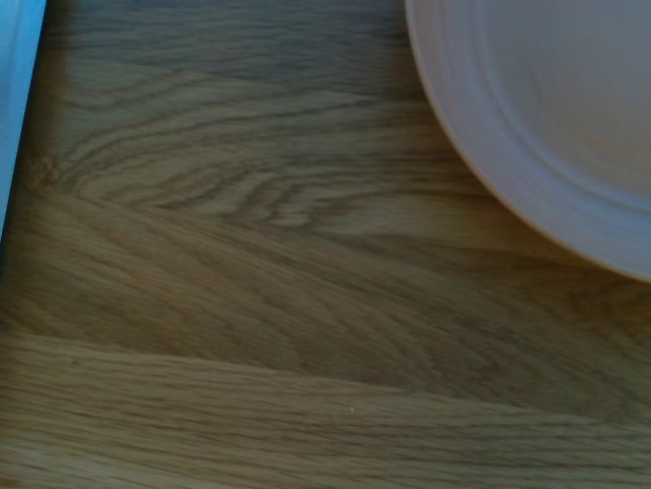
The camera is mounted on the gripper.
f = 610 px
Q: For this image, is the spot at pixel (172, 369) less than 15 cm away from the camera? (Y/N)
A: N
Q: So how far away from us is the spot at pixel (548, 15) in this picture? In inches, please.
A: 7.8 in
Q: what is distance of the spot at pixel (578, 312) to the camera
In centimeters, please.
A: 20.2 cm
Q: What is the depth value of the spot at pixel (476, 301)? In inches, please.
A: 8.0 in
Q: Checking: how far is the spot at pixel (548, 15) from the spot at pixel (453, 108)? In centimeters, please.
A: 4.4 cm
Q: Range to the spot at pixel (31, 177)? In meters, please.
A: 0.214 m
